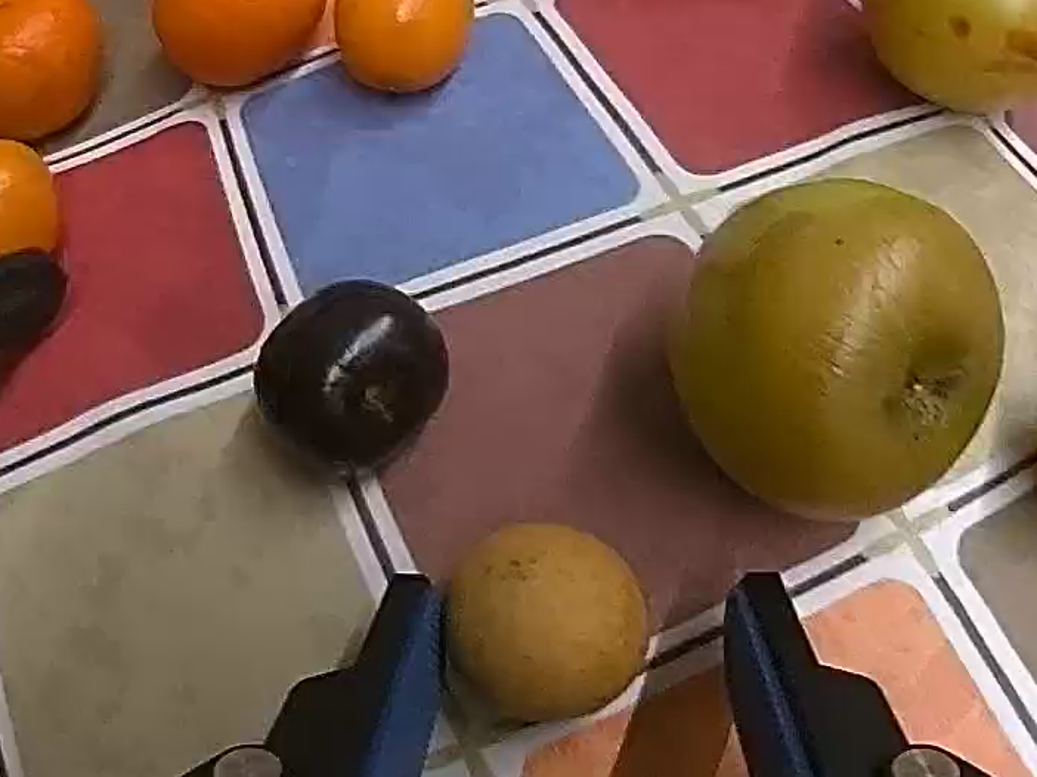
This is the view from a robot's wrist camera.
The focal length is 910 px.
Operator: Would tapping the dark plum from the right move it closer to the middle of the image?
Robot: No
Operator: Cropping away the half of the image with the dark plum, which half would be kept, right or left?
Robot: Right
